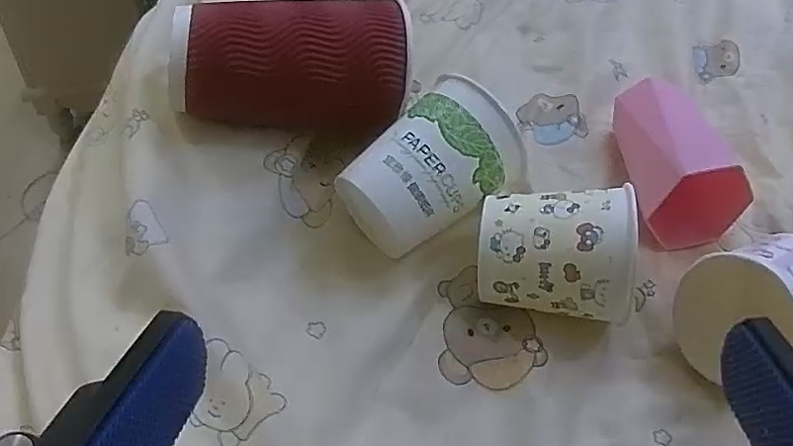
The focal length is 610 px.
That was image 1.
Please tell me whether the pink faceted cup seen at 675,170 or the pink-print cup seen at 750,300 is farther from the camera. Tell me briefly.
I think the pink faceted cup.

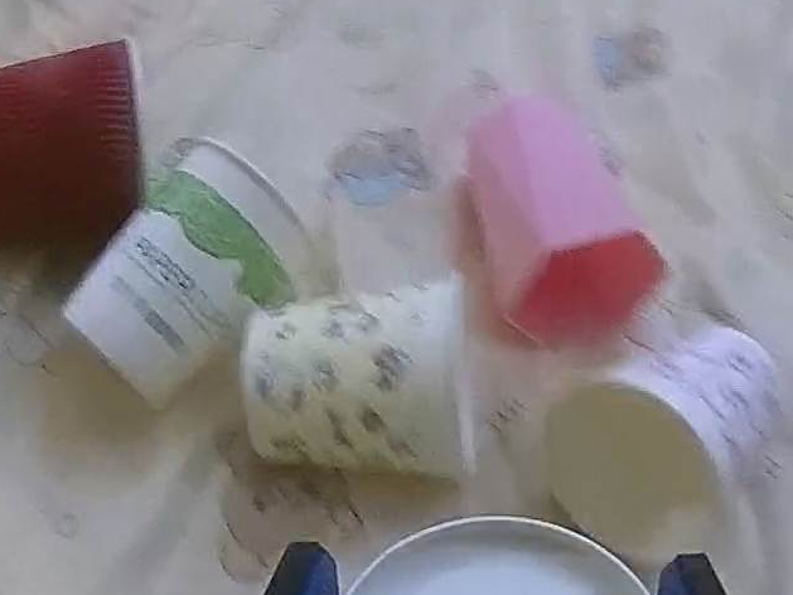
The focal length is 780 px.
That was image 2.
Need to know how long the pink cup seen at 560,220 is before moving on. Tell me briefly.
About 11.1 cm, I think.

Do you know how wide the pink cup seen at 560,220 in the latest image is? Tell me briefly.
6.5 cm or so.

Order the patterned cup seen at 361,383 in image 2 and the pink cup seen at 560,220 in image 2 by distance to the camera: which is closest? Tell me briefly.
The nearer one is the patterned cup.

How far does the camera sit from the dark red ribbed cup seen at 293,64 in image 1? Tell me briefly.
Depth: 30.6 cm.

